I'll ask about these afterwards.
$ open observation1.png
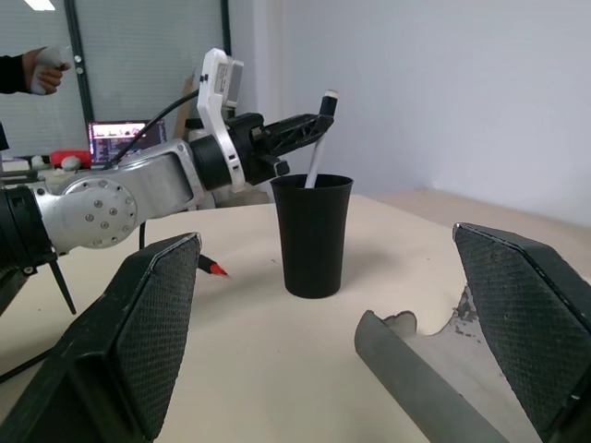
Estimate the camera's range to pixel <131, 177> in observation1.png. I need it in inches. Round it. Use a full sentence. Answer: From the lens, pixel <131, 177> in observation1.png is about 11 inches away.
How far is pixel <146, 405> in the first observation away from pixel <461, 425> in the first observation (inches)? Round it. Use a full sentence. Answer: The real-world distance between pixel <146, 405> in the first observation and pixel <461, 425> in the first observation is approximately 7 inches.
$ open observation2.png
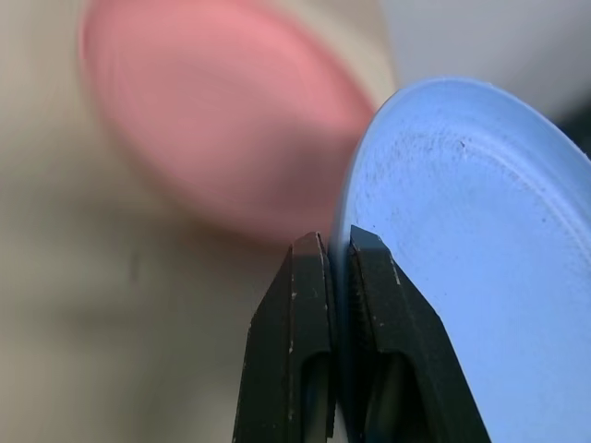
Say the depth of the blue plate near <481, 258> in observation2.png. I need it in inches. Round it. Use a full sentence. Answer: The distance from the camera to the blue plate near <481, 258> in observation2.png is 6 inches.
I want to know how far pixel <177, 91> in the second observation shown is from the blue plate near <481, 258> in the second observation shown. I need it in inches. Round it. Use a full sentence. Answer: The blue plate near <481, 258> in the second observation shown lies at a distance from pixel <177, 91> in the second observation shown of about 7 inches.
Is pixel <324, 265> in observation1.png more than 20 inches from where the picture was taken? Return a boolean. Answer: False
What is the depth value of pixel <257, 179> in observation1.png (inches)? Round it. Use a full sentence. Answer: From where the picture was taken, pixel <257, 179> in observation1.png is about 13 inches away.
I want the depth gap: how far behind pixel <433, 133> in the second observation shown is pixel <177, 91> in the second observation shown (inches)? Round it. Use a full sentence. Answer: Seen from the camera, pixel <177, 91> in the second observation shown lies further off than pixel <433, 133> in the second observation shown by about 2 inches.
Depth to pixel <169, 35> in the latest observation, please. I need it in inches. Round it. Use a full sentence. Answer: Pixel <169, 35> in the latest observation sits 9 inches from the camera.
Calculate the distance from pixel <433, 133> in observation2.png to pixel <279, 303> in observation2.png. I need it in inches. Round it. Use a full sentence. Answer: A string stretched from pixel <433, 133> in observation2.png to pixel <279, 303> in observation2.png would measure 5 inches.
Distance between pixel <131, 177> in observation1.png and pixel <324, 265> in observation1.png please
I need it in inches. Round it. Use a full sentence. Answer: The actual distance between pixel <131, 177> in observation1.png and pixel <324, 265> in observation1.png is close to 8 inches.
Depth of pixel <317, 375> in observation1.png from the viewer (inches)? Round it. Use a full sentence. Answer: Along the camera's viewing axis, pixel <317, 375> in observation1.png is 10 inches out.
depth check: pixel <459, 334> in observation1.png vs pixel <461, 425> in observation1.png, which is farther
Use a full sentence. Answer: Between pixel <459, 334> in observation1.png and pixel <461, 425> in observation1.png, the more distant from the lens is pixel <459, 334> in observation1.png.
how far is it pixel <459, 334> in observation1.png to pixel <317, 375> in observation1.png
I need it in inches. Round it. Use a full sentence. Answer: The direct distance between pixel <459, 334> in observation1.png and pixel <317, 375> in observation1.png works out to 5 inches.
